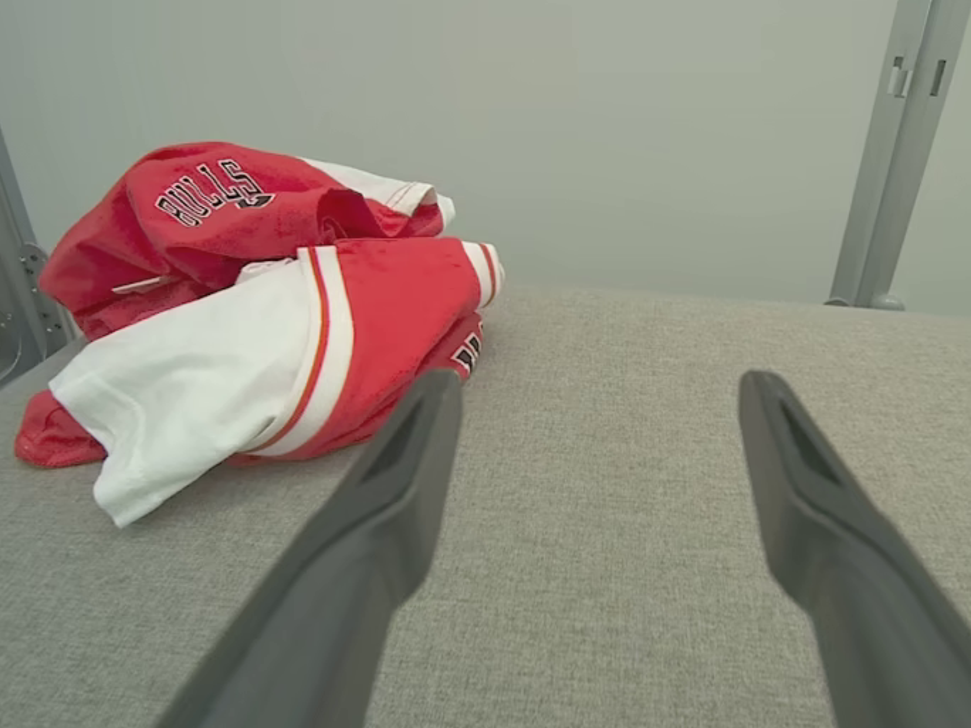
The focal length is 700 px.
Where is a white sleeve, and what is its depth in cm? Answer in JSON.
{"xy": [178, 389], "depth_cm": 27.6}
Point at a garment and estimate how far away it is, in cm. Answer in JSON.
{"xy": [267, 372], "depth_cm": 27.7}
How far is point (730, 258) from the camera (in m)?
0.71
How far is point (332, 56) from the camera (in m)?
0.64
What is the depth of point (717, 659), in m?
0.23
